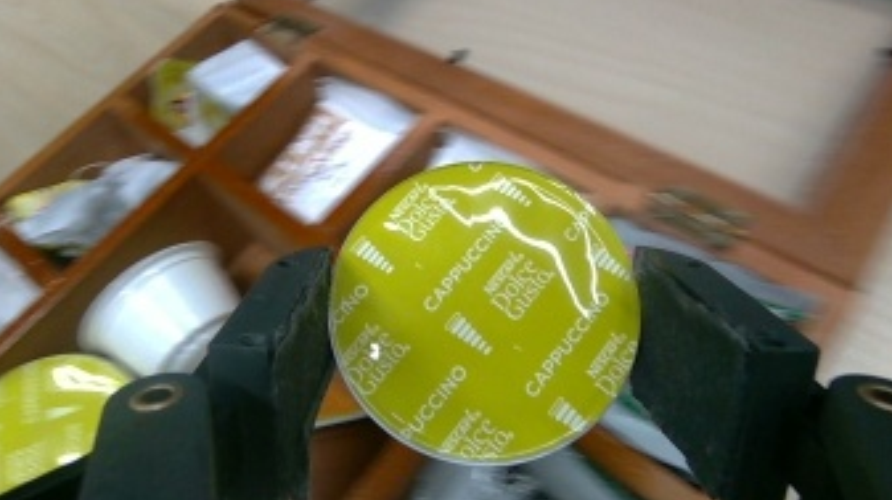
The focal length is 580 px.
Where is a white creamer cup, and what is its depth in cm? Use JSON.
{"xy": [152, 321], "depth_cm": 18.2}
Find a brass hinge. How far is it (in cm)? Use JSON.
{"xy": [705, 220], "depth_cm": 15.5}
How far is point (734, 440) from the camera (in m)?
0.067
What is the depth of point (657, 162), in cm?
17.0
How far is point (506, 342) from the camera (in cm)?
8.7
